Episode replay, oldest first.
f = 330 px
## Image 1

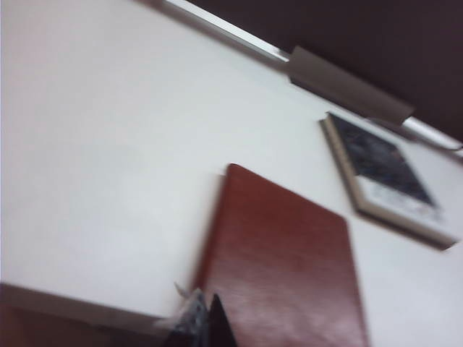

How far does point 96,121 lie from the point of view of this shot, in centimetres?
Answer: 32.5
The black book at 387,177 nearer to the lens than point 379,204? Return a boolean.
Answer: False
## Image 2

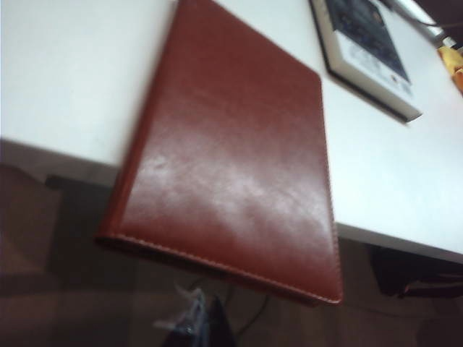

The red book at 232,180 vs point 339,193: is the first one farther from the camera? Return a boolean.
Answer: False
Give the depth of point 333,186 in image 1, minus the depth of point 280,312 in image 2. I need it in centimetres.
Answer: -63.6
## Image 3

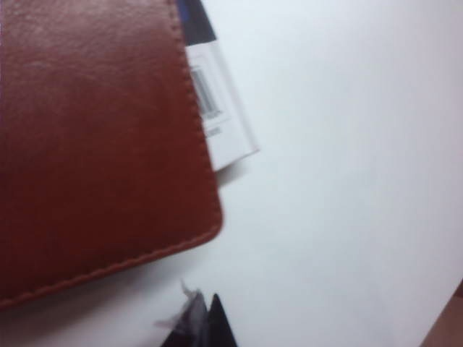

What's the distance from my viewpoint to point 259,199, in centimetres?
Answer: 17.7
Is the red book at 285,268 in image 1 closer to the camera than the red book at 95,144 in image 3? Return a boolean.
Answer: False
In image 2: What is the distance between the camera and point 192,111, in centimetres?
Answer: 19.7
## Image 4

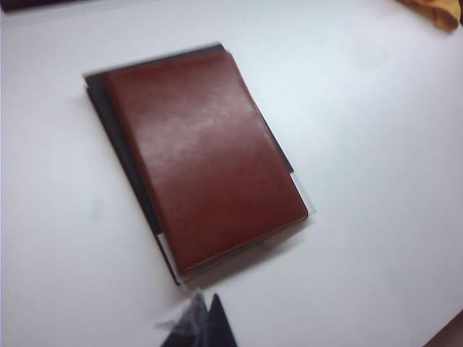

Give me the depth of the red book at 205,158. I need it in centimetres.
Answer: 33.7
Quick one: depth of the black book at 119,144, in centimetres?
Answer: 34.1
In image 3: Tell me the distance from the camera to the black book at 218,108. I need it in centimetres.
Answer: 14.1
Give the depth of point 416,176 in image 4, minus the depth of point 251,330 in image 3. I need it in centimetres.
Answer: 29.9
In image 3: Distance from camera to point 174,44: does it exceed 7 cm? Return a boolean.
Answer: True
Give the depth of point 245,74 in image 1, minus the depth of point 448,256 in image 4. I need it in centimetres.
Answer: 19.0
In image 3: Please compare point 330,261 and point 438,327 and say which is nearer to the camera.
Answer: point 330,261
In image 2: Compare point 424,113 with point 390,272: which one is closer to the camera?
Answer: point 424,113
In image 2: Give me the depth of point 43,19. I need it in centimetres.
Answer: 18.9
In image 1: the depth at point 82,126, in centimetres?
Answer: 31.0
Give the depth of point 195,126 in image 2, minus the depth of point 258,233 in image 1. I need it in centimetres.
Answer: -9.0
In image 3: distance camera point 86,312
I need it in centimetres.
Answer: 12.6
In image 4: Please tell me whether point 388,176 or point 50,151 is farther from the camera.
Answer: point 388,176
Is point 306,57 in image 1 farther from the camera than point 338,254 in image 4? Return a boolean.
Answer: True
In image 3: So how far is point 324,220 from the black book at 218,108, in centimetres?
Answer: 10.5
